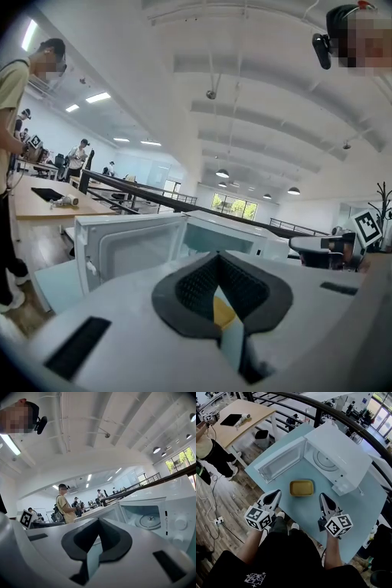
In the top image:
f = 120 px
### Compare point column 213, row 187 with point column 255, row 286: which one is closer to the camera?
point column 255, row 286

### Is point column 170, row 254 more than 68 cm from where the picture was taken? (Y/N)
N

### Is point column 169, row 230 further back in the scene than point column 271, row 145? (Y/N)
N

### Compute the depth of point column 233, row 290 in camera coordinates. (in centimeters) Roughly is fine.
8 cm

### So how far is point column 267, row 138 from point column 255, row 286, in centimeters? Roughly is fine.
460 cm

